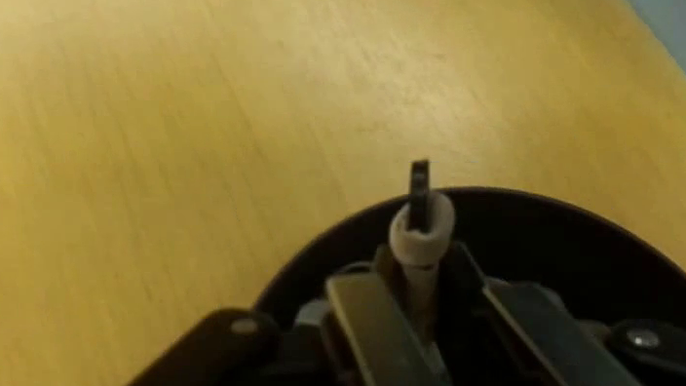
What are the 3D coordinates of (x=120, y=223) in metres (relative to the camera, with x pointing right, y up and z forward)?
(-0.096, -0.013, 0.302)

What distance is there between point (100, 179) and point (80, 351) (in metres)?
0.08

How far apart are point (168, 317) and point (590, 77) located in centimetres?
22.2

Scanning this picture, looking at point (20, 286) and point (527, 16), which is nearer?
point (20, 286)

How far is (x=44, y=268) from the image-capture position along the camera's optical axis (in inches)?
11.49

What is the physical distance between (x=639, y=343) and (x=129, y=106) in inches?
10.11

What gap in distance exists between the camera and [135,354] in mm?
280

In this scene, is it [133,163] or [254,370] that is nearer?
[254,370]

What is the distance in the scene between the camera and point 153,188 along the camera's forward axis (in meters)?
0.31

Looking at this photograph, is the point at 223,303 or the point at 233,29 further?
the point at 233,29

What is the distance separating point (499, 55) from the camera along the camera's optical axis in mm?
348

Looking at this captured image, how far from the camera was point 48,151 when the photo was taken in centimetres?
31.4

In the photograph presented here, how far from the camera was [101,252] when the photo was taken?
29.6cm

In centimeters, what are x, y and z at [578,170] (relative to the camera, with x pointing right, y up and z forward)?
(10.3, 1.0, 32.5)

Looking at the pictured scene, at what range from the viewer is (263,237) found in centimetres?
30.3

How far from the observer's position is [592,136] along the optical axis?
13.09 inches

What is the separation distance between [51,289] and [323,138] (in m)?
0.13

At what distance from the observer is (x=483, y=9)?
357mm

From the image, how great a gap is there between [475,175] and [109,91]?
172 millimetres

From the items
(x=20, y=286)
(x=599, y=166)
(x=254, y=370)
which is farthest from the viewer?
(x=599, y=166)

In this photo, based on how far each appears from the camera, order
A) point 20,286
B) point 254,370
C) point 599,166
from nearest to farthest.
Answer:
1. point 254,370
2. point 20,286
3. point 599,166

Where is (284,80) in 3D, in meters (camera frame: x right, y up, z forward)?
(-0.028, 0.053, 0.335)
